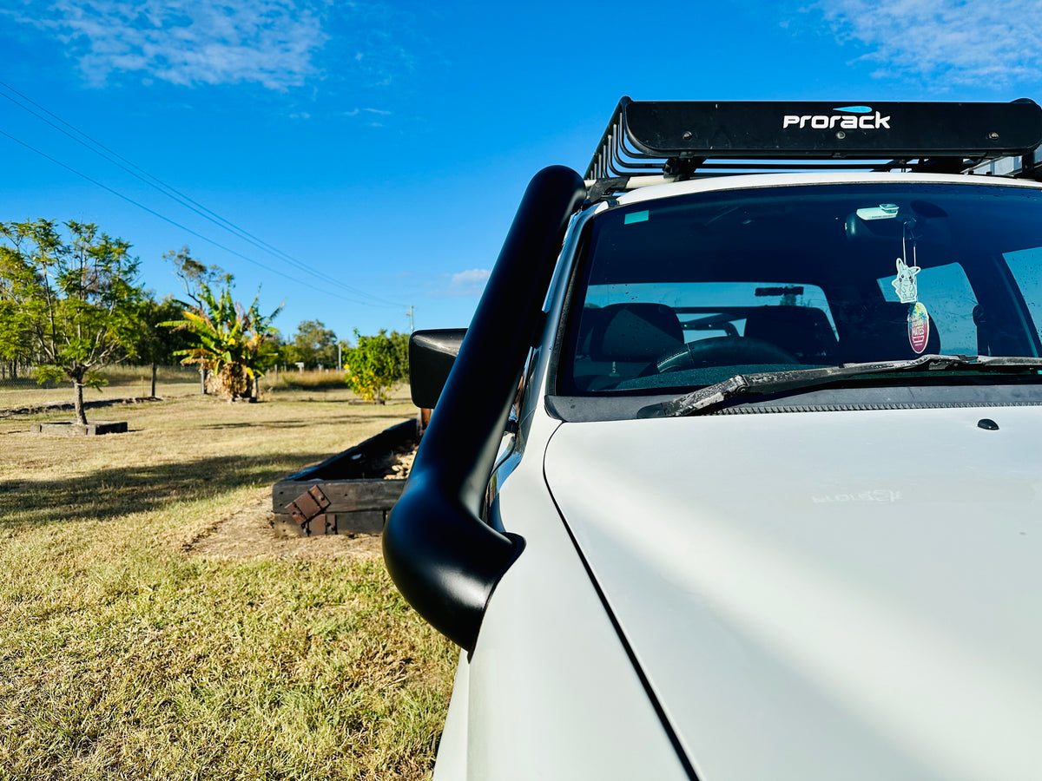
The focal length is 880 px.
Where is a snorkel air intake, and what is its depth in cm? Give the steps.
Location: (475, 428)
Opposite edges: (425, 615), (554, 166)
Apparent span = √((554 - 425)² + (615 - 166)²) = 467 px
Real span ≈ 79.3 cm
Distance = focal length · real span / apparent span = 880 · 79.3 / 467 = 149.4 cm
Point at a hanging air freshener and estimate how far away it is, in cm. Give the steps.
Location: (906, 272)
Opposite edges: (906, 223), (906, 303)
Apparent span = 303 - 223 = 80 px
Real span ≈ 19.7 cm
Distance = focal length · real span / apparent span = 880 · 19.7 / 80 = 216.7 cm
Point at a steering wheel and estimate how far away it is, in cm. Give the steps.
Location: (724, 354)
Opposite edges: (658, 358), (798, 358)
Apparent span = 798 - 658 = 140 px
Real span ≈ 33.7 cm
Distance = focal length · real span / apparent span = 880 · 33.7 / 140 = 211.8 cm
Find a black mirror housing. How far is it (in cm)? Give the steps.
Location: (431, 363)
Opposite edges: (418, 406), (443, 328)
Apparent span = √((443 - 418)² + (406 - 328)²) = 82 px
Real span ≈ 20.5 cm
Distance = focal length · real span / apparent span = 880 · 20.5 / 82 = 220.0 cm
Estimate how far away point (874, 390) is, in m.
1.771
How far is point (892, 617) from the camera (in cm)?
112.7
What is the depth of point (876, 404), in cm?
173.8
